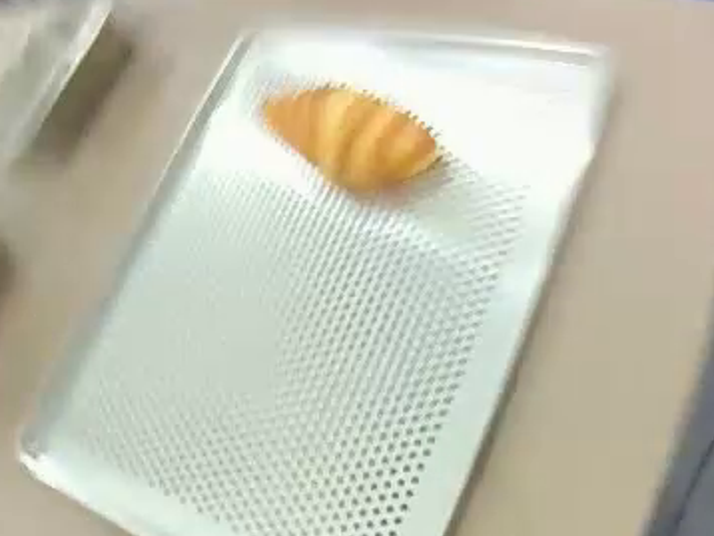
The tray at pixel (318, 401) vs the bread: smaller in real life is the bread.
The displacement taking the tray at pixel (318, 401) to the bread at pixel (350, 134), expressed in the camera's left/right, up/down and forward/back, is 0.7 inches to the right, 6.6 inches up and 0.2 inches forward.
